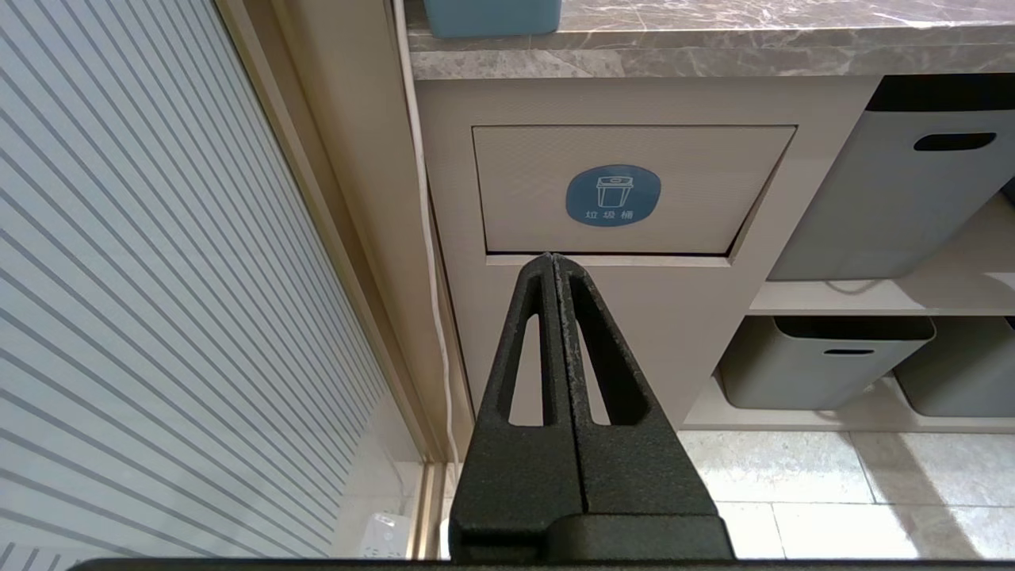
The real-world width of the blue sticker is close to 10.1cm.
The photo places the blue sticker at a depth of 55.9cm.
